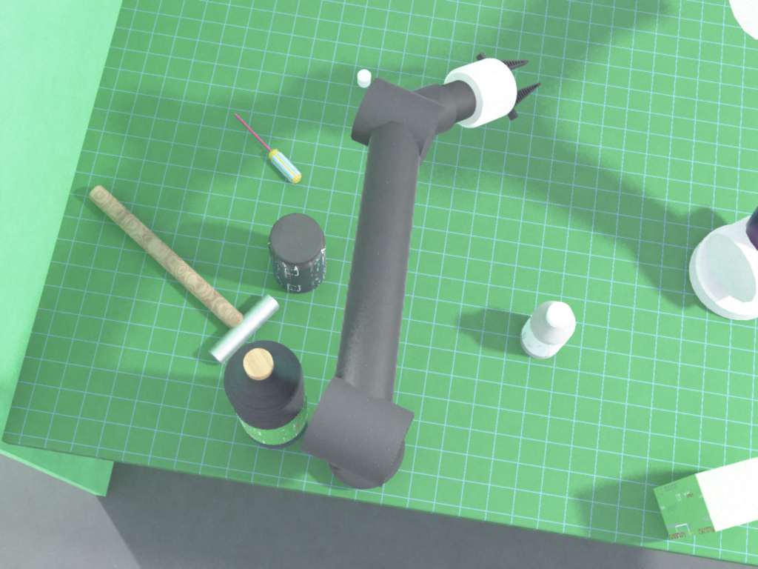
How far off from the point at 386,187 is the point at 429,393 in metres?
0.362

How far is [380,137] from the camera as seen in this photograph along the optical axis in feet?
3.688

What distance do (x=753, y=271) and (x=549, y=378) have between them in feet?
0.976

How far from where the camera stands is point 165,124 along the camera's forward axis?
143.8 centimetres

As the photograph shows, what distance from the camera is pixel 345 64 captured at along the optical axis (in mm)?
1479

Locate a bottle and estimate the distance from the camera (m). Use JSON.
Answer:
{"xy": [547, 330], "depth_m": 1.260}

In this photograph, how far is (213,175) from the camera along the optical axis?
1416 mm

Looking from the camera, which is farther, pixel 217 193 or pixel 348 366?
pixel 217 193

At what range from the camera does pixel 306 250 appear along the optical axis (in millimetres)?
1251

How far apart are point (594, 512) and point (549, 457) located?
0.090m

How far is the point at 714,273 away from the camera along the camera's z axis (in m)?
1.337

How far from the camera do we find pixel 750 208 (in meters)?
1.435

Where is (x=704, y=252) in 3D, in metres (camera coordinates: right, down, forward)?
(0.452, -0.045, 1.374)

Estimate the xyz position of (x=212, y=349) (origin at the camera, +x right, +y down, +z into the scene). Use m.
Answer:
(-0.221, 0.086, 1.315)

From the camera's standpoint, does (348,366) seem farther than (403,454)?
No

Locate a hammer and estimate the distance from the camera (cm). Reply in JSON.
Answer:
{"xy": [190, 279], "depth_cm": 134.1}

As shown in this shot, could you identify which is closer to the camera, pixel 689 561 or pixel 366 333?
pixel 366 333

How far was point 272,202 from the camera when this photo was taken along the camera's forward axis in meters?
1.408

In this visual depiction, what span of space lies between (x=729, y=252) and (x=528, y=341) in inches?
11.09
